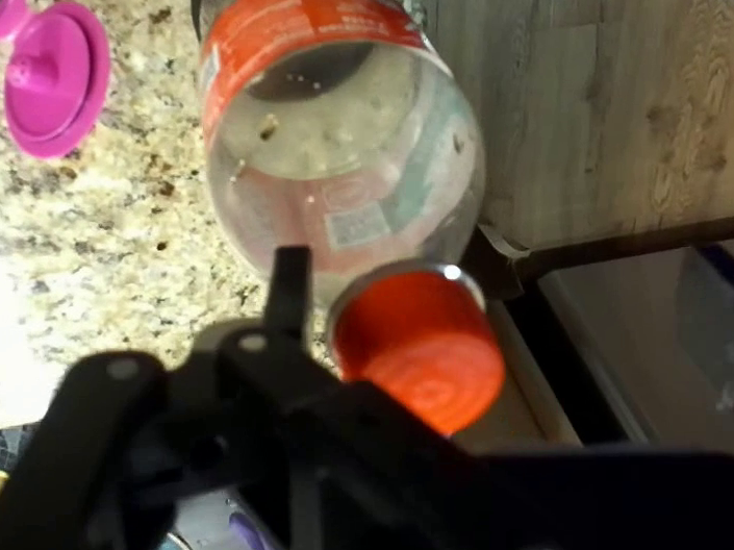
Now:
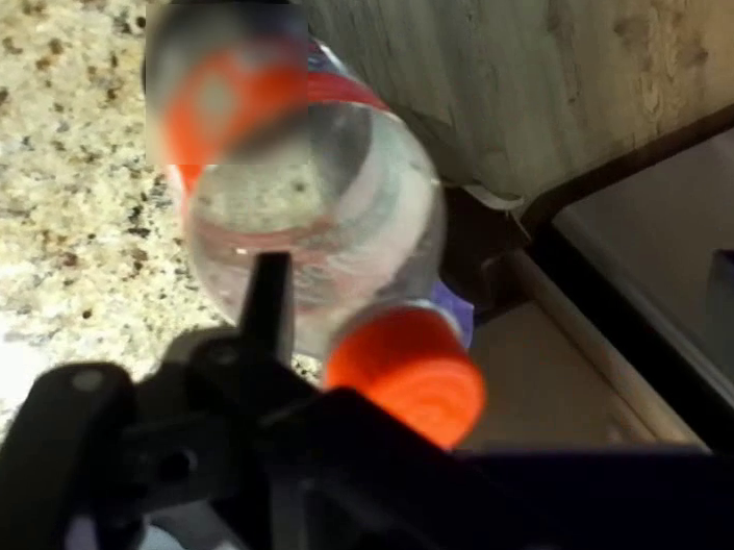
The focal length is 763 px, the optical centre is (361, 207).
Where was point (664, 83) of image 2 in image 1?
[678, 179]
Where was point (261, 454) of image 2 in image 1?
on the gripper
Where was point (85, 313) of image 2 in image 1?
[161, 244]
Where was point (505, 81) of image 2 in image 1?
[533, 134]
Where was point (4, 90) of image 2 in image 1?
[168, 9]
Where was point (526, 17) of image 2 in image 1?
[570, 78]
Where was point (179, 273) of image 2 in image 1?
hidden
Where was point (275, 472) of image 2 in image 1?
on the gripper
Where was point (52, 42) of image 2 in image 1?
out of view
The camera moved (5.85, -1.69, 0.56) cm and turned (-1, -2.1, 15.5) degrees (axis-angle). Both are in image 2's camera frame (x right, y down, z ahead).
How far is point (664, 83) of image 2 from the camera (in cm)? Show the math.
In image 1: (678, 179)
Lens distortion: small
Corrected for the turn = (678, 179) rotated by (1, 2.1, -15.5) degrees = (690, 76)
Shift in x = 690 - 664 = 26 px
Pixels from centre = 690 - 361 = 329 px
Depth = (focal length * move right - pixels from centre * move ahead) / shift = (763 * 5.85 - 329 * 0.56) / 26 = (4463.55 - 184.24) / 26 = 4279.31 / 26 = 164.6 cm
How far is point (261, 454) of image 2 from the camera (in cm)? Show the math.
In image 1: it moves with the camera, so can't triangulate
Estimated depth: about 9.7 cm
